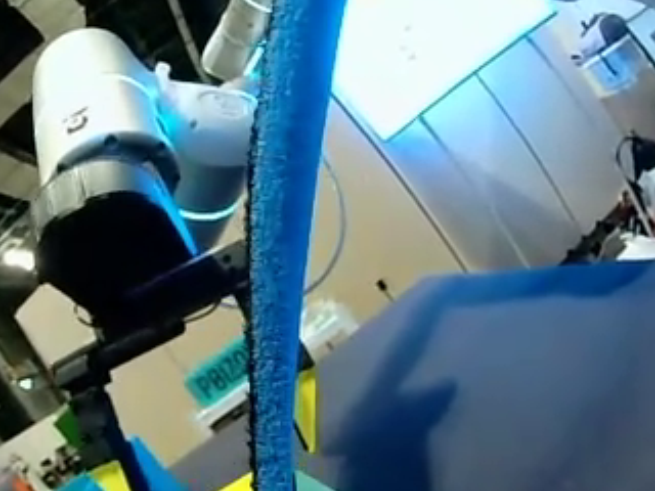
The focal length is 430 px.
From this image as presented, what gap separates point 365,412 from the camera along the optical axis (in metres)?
0.526

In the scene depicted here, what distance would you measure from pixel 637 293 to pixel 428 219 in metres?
1.888

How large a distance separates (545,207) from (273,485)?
2.575 metres

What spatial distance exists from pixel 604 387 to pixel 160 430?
100.74 inches

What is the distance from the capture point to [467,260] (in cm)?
220.4

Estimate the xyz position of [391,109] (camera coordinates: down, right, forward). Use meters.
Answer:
(-0.622, 0.300, 1.895)

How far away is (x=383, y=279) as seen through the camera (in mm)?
2159

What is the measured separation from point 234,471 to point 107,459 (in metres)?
0.505

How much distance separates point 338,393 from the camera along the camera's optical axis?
66.1 cm

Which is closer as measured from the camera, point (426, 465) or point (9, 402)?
point (426, 465)

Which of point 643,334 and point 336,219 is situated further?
point 336,219

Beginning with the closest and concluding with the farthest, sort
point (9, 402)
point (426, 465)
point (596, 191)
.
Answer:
point (426, 465), point (596, 191), point (9, 402)

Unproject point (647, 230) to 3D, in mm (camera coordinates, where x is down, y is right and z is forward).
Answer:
(-146, 1623, 1752)

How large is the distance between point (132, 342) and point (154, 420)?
247.5cm

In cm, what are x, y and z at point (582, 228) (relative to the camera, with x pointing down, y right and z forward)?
(-15.7, 154.9, 230.8)

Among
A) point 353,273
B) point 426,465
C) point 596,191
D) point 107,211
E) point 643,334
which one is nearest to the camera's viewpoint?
point 107,211

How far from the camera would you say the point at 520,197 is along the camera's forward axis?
2.265 m

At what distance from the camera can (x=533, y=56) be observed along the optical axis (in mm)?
2326

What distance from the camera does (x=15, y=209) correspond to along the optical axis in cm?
663.2

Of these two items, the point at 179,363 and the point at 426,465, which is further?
the point at 179,363

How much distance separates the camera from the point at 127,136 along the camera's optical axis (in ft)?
0.784

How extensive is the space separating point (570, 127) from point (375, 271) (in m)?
1.559

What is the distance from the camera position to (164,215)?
0.609ft
